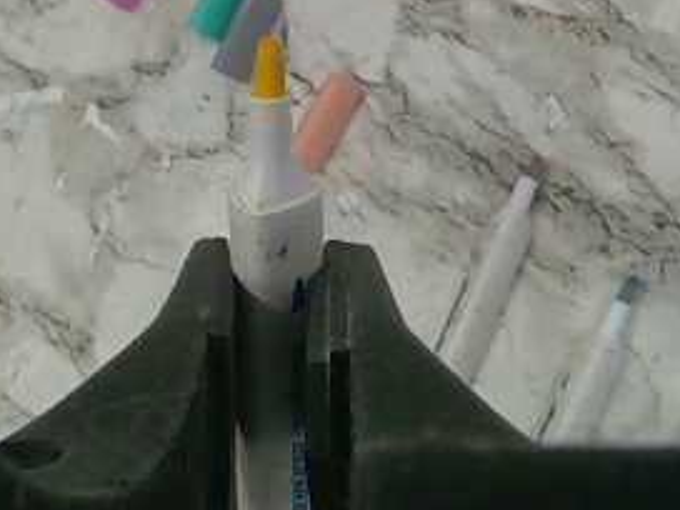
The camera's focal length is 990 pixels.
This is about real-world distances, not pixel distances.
Prompt: How much distance lies between the point at column 403, row 146 and the point at column 276, row 218, point to point? Reply in plain English.
Response: It's about 7.0 inches.

Prompt: Depth difference? the point at column 18, row 298 vs. the point at column 673, row 206. Reply in plain English.
Response: Something like 3.3 inches.

Prompt: Not the pixel distance, the real one: how far is the point at column 501, row 53 from the point at column 553, row 168? Reply in plain English.
Response: Around 1.5 inches, point to point.

Prompt: From the camera's point of view, is the point at column 276, row 218 or the point at column 138, row 153 farther away? Reply in plain English.
Response: The point at column 138, row 153 sits farther back.

